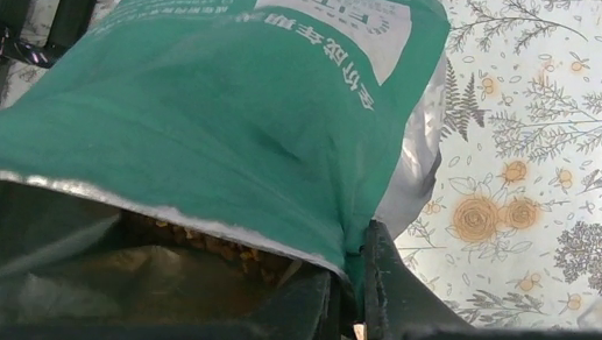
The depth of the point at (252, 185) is 0.121 m.
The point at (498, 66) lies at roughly 0.432 m from the camera.
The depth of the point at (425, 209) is 0.456 m.
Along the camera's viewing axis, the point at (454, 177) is 0.450 m out.
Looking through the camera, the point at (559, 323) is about 0.445 m away.
